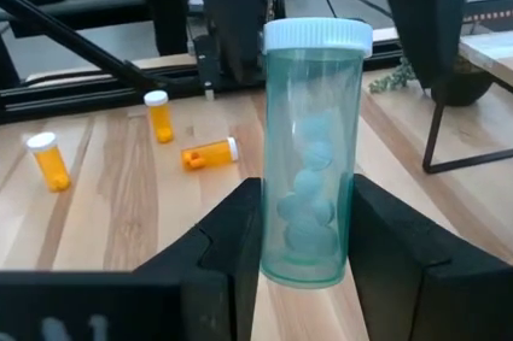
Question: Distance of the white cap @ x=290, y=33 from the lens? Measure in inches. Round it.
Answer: The white cap @ x=290, y=33 sits about 4 inches away.

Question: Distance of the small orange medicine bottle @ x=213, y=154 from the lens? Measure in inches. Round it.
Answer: The small orange medicine bottle @ x=213, y=154 sits about 17 inches away.

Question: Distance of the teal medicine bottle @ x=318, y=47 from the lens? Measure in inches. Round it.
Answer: The teal medicine bottle @ x=318, y=47 sits about 4 inches away.

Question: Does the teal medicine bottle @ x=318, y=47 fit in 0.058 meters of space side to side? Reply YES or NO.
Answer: YES

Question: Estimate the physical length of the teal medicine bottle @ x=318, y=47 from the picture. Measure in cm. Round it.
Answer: It's 7 centimeters long.

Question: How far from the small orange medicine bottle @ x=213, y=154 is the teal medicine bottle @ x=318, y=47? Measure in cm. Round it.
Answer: approx 36 centimeters

